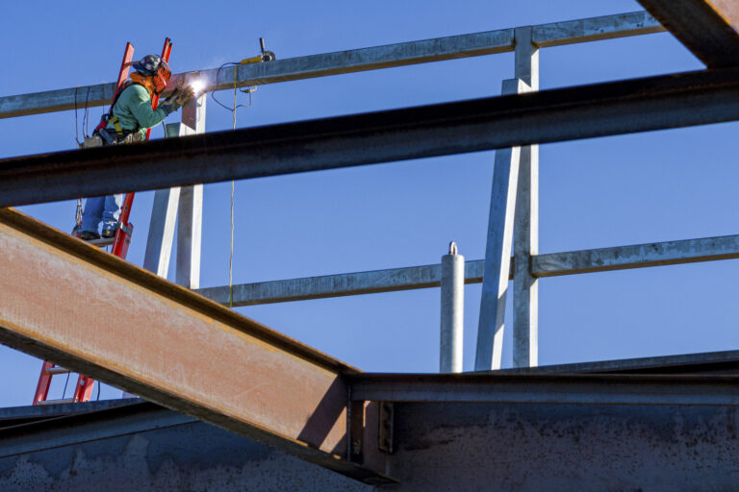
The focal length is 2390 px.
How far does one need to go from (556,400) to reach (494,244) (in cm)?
561

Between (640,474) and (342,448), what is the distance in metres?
1.31

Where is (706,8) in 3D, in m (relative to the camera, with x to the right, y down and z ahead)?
(0.75, -0.53, 5.34)

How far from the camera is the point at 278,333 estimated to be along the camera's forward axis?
32.4 feet

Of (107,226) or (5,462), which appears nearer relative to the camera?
(5,462)

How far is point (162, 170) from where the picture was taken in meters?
6.77

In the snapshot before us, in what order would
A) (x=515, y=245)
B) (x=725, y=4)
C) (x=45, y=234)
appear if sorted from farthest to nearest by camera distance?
(x=515, y=245), (x=45, y=234), (x=725, y=4)

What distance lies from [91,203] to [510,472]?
11642mm

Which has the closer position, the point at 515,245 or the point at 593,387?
the point at 593,387

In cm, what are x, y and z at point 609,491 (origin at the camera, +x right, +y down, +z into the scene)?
(99, 101, 987)

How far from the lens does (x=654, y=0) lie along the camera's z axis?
17.4 ft

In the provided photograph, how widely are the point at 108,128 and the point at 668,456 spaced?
13.2 m

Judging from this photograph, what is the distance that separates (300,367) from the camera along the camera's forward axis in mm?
10102

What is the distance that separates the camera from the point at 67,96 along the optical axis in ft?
66.1

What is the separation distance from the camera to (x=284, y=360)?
9.99 meters

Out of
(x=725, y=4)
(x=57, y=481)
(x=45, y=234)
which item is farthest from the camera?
(x=57, y=481)

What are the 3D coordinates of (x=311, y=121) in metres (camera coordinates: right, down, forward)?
(-0.16, -0.34, 6.45)

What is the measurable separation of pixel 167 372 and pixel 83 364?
1.73 ft

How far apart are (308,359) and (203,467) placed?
45.1 inches

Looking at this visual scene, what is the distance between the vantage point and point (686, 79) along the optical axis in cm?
589

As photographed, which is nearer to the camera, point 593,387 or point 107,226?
point 593,387

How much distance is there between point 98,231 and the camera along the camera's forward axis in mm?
21422

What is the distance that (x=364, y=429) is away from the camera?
10398 mm
